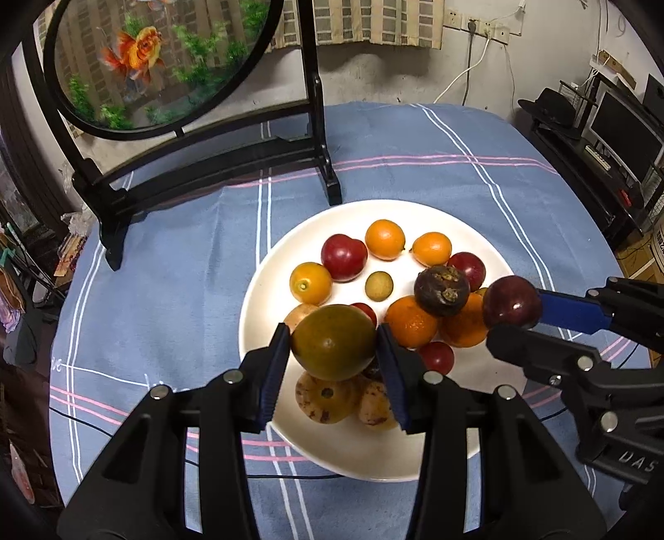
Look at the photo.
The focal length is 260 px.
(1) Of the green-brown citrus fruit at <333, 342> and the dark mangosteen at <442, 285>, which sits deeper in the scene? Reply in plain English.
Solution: The dark mangosteen is the more distant one.
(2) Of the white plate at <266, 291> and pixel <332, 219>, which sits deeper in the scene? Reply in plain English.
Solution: Pixel <332, 219> is the more distant one.
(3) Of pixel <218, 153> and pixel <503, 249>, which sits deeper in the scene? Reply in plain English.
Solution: Pixel <218, 153> is the more distant one.
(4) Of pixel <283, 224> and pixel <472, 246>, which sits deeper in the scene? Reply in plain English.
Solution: Pixel <283, 224> is the more distant one.
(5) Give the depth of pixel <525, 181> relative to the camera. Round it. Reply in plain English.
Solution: The camera is 30 cm from pixel <525, 181>.
